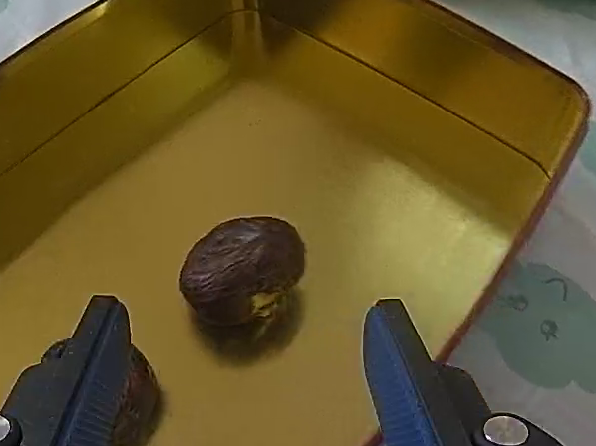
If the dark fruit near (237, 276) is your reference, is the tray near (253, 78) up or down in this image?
up
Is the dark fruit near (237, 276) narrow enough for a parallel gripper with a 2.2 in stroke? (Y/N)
Y.
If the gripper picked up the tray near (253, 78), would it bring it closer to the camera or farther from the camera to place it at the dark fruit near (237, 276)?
closer
